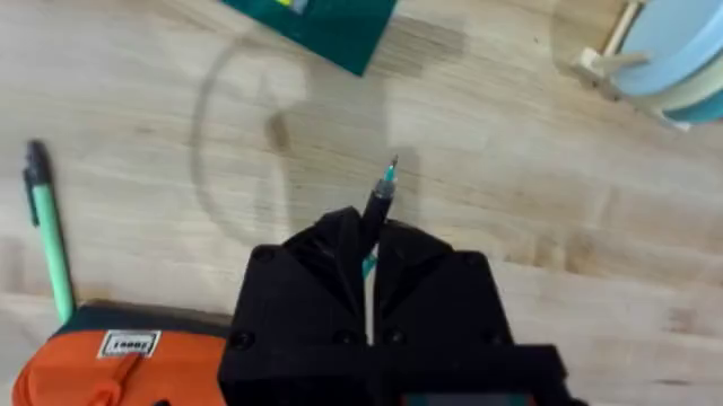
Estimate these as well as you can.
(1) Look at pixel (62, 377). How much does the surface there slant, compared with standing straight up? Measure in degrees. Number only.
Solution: 21
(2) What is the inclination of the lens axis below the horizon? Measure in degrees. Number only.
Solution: 74
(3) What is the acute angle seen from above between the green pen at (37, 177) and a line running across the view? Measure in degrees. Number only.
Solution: 89
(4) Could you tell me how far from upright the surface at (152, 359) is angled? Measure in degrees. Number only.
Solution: 16
